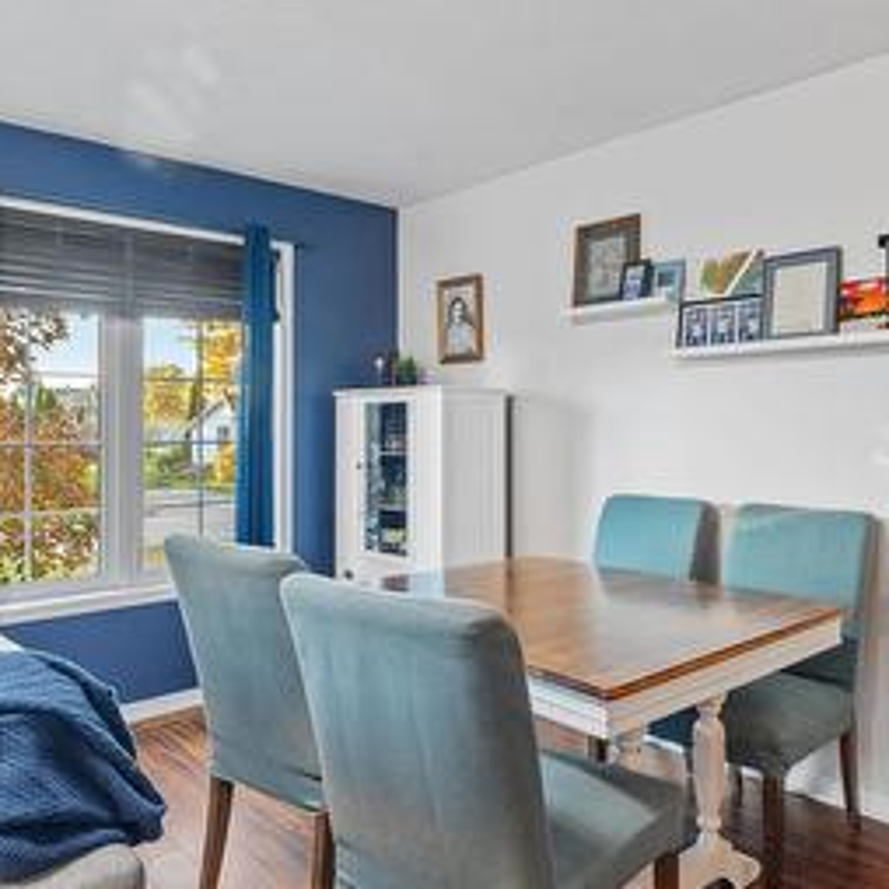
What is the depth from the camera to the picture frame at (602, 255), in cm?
349.8
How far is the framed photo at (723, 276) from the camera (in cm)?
308.6
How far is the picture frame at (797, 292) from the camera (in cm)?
284.2
